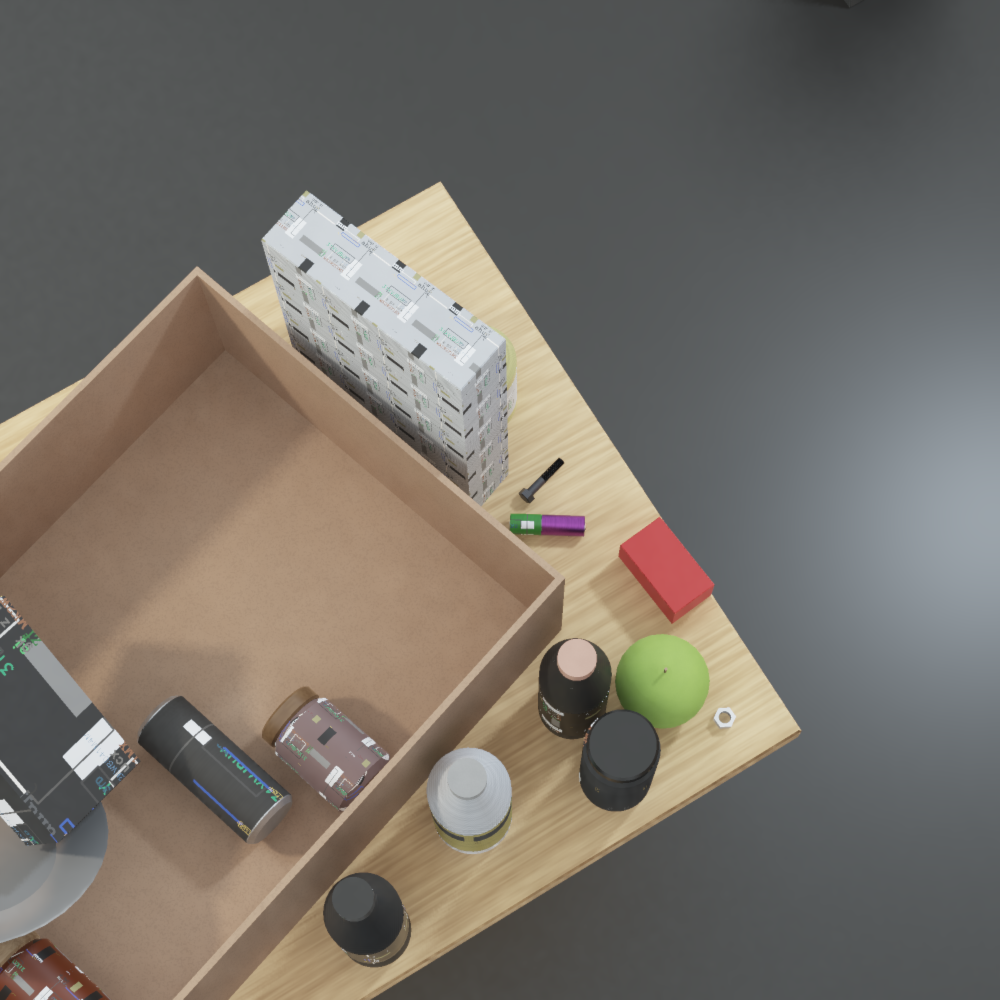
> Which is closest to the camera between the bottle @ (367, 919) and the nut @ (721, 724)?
the bottle
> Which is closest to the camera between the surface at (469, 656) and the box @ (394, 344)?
the box @ (394, 344)
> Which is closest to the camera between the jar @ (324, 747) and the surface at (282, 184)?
the jar @ (324, 747)
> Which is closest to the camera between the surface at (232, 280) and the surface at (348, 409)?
the surface at (348, 409)
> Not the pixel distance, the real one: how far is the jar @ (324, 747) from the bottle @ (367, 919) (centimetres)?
21 cm
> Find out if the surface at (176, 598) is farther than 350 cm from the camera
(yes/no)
no
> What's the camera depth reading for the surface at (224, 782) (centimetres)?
169 cm
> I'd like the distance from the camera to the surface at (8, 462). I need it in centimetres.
165 cm
